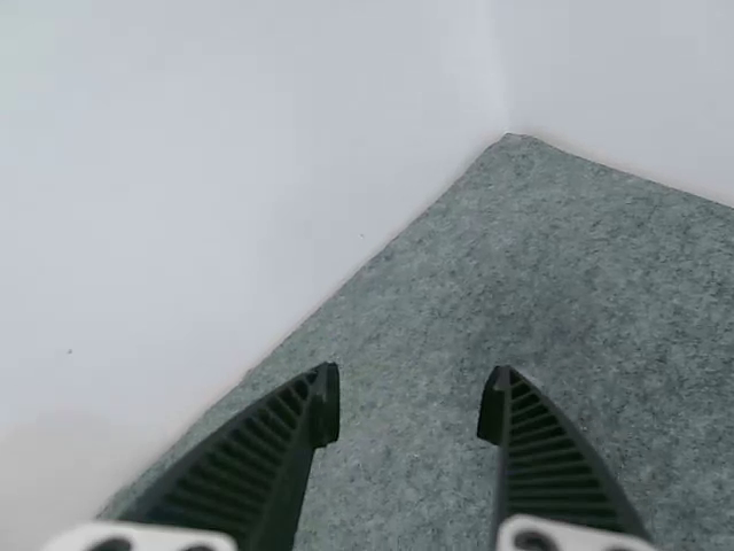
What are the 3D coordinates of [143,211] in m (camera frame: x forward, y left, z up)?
(0.338, 0.153, 0.042)

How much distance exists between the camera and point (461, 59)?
449 mm

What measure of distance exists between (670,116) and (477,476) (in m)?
0.289

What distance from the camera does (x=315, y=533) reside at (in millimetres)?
347

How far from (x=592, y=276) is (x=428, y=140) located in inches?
7.26

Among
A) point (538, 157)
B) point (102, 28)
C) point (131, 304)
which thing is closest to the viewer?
point (102, 28)

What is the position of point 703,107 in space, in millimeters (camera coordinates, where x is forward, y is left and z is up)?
(353, -220, 115)

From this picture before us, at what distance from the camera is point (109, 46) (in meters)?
0.285

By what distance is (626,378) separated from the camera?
1.101ft

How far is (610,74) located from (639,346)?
0.669 ft

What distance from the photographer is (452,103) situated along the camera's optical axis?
0.464m

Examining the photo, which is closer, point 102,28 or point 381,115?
point 102,28

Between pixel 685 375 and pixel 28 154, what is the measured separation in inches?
15.99

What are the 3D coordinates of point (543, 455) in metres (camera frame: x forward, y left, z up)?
(0.091, -0.029, -0.031)

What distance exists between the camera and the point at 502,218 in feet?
1.455

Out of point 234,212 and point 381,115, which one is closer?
point 234,212

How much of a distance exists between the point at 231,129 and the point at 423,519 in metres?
0.284

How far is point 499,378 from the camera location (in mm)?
116

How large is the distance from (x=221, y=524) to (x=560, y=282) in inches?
13.76

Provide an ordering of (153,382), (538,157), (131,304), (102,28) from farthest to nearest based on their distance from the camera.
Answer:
(538,157)
(153,382)
(131,304)
(102,28)

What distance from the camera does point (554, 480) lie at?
86 millimetres

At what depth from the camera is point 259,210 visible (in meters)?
0.390

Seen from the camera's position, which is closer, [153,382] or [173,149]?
[173,149]
